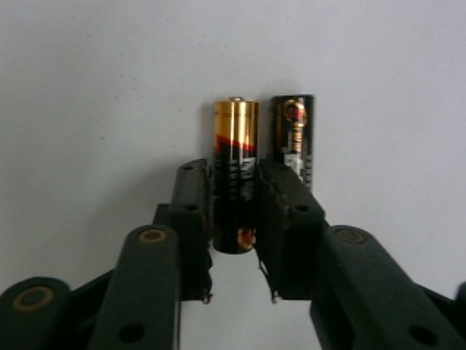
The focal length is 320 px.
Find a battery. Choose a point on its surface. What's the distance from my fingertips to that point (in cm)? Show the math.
Where the fingertips would meet: pixel (230, 197), depth ≈ 11.4 cm
Battery: pixel (235, 112), depth ≈ 8.6 cm
Ahead = object depth - fingertip depth = 8.6 - 11.4 = -2.8 cm
Right of the fingertips ≈ -0.1 cm
Down from the fingertips ≈ -2.5 cm
Distance = sqrt(ahead^2 + right^2 + down^2) = sqrt((-2.8)^2 + (-0.1)^2 + (-2.5)^2) = 3.8 cm
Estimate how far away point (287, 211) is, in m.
0.073
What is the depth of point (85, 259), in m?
0.111
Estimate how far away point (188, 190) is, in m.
0.079
